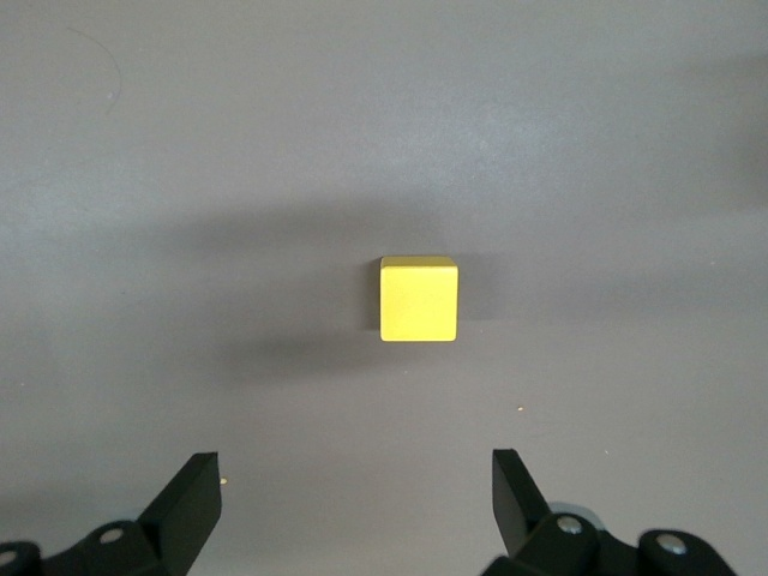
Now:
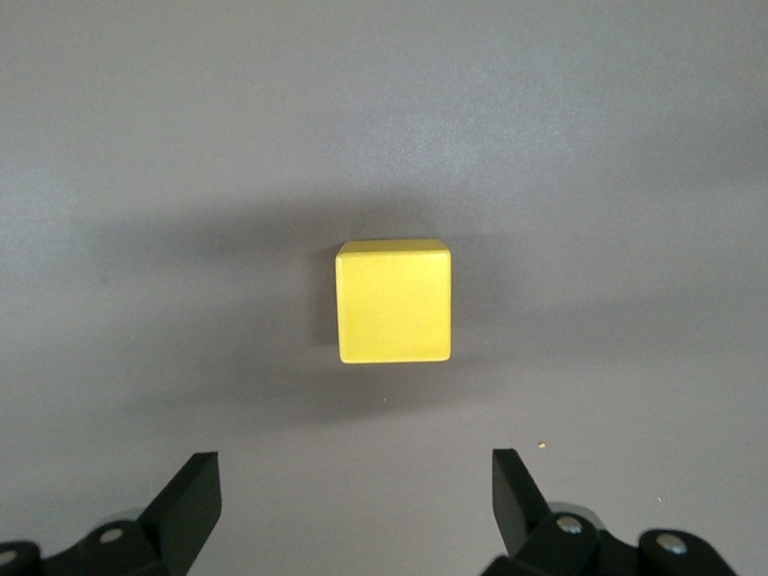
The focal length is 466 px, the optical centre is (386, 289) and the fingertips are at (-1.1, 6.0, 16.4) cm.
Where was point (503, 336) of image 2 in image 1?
[493, 327]
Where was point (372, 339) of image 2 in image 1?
[403, 325]
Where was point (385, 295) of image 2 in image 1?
[413, 295]
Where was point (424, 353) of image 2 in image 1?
[437, 336]
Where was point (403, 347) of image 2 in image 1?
[424, 331]
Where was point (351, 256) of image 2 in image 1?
[390, 268]
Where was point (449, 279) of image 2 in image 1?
[456, 286]
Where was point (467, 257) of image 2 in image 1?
[469, 270]
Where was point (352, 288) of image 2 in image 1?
[390, 290]
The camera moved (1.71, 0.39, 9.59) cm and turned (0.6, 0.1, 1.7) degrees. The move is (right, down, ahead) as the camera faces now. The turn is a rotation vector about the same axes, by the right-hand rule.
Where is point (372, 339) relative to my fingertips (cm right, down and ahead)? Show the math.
Same point in image 1: (403, 325)
Lens distortion: small
With the camera's turn undone = (403, 325) rotated by (-0.6, -0.1, -1.7) degrees = (403, 329)
Disparity in x = 403 - 372 = 31 px
Pixels from centre = 403 - 386 = 17 px
Depth = (focal length * move right - pixels from centre * move ahead) / disparity = (466 * 1.71 - 17 * 9.59) / 31 = (796.86 - 163.03) / 31 = 633.83 / 31 = 20.4 cm
Right of the camera = (x - centre x) * depth / focal length = (372 - 386) * 20.4 / 466 = -0.6 cm
Down from the camera = (y - centre y) * depth / focal length = (339 - 289) * 20.4 / 466 = 2.2 cm
Offset = (right, down, depth) - fingertips = (-0.6, 2.2, 20.4) - (-1.1, 6.0, 16.4) = (0.5, -3.8, 4.0) cm
Between the fingers? no
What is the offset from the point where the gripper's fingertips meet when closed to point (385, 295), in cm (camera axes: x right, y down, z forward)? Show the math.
Same point in image 1: (413, 295)
Lens distortion: small
With the camera's turn undone = (413, 295) rotated by (-0.6, -0.1, -1.7) degrees = (412, 299)
Disparity in x = 412 - 385 = 27 px
Pixels from centre = 412 - 386 = 26 px
Depth = (focal length * move right - pixels from centre * move ahead) / disparity = (466 * 1.71 - 26 * 9.59) / 27 = (796.86 - 249.34) / 27 = 547.52 / 27 = 20.3 cm
Right of the camera = (x - centre x) * depth / focal length = (385 - 386) * 20.3 / 466 = 0.0 cm
Down from the camera = (y - centre y) * depth / focal length = (295 - 289) * 20.3 / 466 = 0.3 cm
Offset = (right, down, depth) - fingertips = (0.0, 0.3, 20.3) - (-1.1, 6.0, 16.4) = (1.1, -5.7, 3.9) cm
Between the fingers? no
